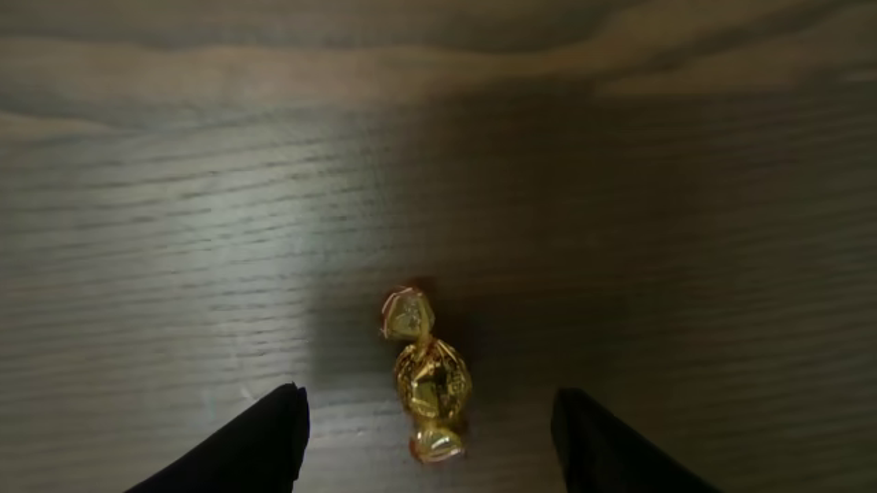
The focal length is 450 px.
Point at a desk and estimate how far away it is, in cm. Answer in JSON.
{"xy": [687, 206], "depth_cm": 13.8}
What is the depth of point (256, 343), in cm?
13.1
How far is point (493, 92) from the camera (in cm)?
12.8
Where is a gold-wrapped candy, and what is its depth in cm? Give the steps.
Location: (428, 377)
Edge pixels: (408, 285), (451, 456)
Apparent size = sqrt((451 - 408)^2 + (456 - 285)^2) = 176 px
Actual size: about 4.9 cm
Distance from the camera = focal length * actual size / apparent size = 450 * 4.9 / 176 = 12.5 cm
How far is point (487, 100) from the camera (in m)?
0.128
